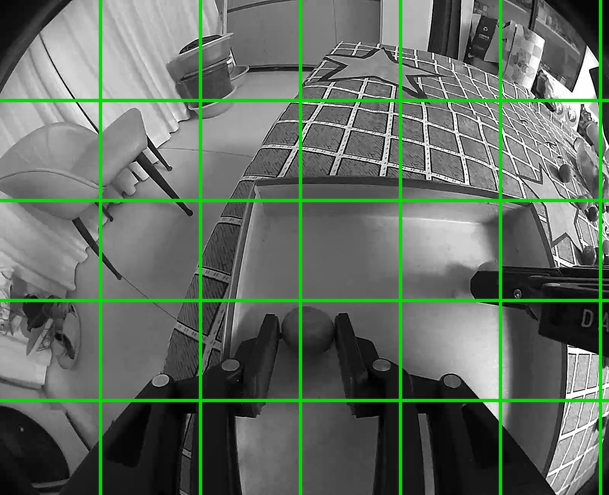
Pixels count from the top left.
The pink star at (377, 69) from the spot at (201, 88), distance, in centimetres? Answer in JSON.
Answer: {"estimate_cm": 125.7}
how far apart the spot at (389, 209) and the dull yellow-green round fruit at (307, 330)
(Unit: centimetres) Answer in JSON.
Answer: {"estimate_cm": 9.7}
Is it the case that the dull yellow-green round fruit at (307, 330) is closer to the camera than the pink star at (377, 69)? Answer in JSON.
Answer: {"estimate": true}
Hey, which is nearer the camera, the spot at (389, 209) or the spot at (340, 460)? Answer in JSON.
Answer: {"estimate": "spot at (340, 460)"}
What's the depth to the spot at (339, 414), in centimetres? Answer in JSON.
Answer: {"estimate_cm": 10.7}
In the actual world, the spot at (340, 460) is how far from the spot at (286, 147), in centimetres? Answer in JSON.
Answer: {"estimate_cm": 24.0}
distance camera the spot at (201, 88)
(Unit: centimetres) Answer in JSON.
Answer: {"estimate_cm": 100.9}
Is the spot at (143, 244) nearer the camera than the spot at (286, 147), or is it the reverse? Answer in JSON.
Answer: {"estimate": "spot at (286, 147)"}
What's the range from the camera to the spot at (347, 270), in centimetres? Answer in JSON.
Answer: {"estimate_cm": 14.2}
